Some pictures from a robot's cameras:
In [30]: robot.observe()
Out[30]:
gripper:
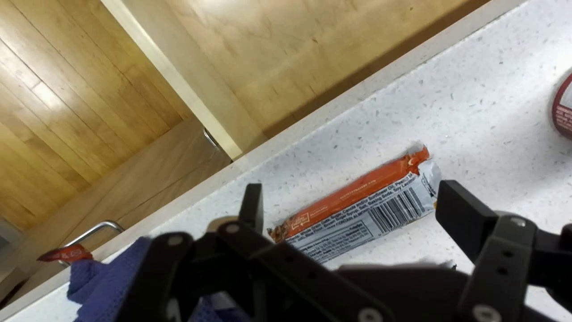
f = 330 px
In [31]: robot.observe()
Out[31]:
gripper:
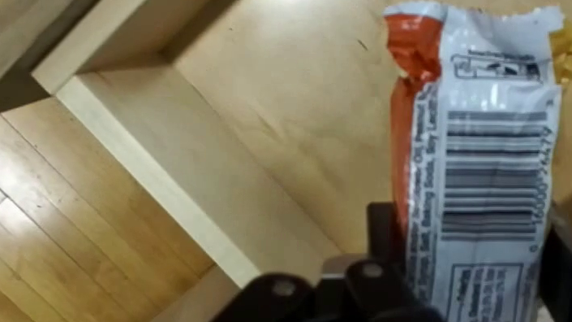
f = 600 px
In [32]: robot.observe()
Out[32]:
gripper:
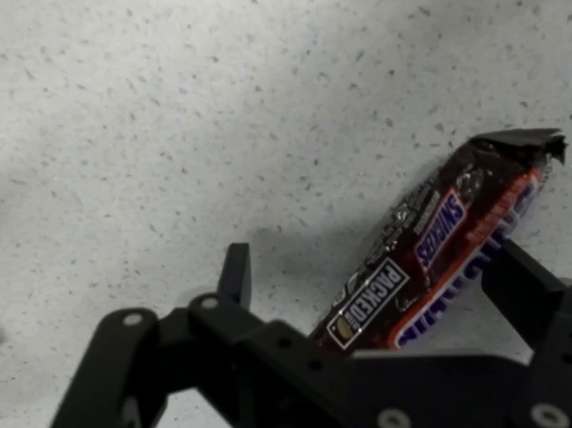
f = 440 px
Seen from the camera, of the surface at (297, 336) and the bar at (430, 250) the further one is the bar at (430, 250).
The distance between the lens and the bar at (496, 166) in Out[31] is 141 mm.
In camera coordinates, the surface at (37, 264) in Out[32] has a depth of 189 mm.
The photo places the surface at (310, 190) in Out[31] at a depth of 343 mm.
